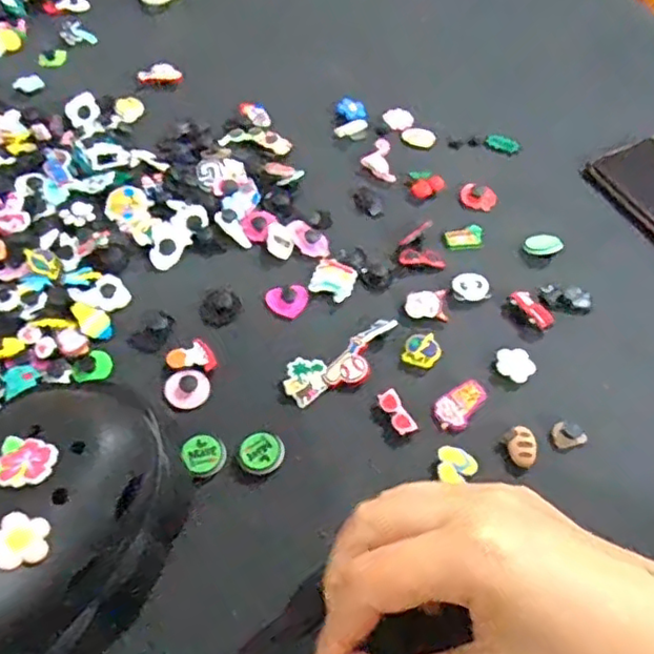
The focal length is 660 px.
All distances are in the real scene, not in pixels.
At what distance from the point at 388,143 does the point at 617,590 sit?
399 millimetres

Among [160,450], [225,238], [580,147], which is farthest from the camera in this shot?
[580,147]

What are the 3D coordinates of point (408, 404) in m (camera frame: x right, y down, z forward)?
(0.050, 0.047, 0.403)

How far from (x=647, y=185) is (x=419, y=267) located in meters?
0.20

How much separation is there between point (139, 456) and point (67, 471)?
1.38 inches

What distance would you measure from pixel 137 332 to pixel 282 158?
0.19 m

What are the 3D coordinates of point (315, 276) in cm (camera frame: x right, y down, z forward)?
(-0.8, -3.5, 45.7)

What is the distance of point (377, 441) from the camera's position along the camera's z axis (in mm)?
394

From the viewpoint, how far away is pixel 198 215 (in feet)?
1.56

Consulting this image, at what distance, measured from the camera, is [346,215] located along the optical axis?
0.50 metres

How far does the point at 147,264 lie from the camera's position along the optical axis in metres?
0.47

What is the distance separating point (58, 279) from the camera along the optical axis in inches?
17.96

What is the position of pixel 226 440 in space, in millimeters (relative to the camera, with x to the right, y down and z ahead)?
(-60, 67, 392)

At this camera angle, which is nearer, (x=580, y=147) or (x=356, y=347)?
(x=356, y=347)

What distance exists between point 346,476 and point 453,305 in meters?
0.14

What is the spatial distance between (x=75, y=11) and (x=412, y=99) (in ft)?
1.54

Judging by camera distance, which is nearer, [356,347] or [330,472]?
[330,472]

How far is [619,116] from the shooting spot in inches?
29.27

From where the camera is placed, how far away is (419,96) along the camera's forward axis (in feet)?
3.04

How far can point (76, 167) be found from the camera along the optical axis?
50.6 cm

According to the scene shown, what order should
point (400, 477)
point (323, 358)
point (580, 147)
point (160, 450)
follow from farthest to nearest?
point (580, 147) > point (323, 358) > point (400, 477) > point (160, 450)

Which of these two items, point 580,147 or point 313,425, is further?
point 580,147

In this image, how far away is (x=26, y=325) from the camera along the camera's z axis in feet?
1.41
